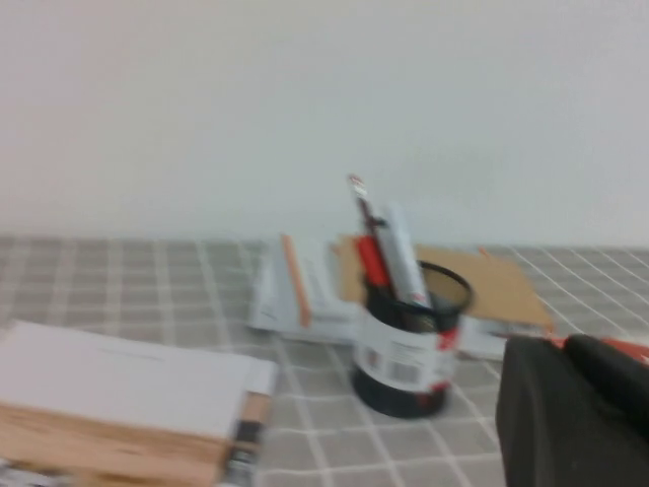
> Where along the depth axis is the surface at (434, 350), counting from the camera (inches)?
18.3
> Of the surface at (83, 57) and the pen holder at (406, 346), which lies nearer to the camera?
pen holder at (406, 346)
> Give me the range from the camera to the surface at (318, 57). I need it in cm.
70.0
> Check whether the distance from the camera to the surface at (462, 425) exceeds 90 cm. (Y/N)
N
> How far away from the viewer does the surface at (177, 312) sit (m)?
0.602
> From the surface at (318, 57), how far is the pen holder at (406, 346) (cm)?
37.9
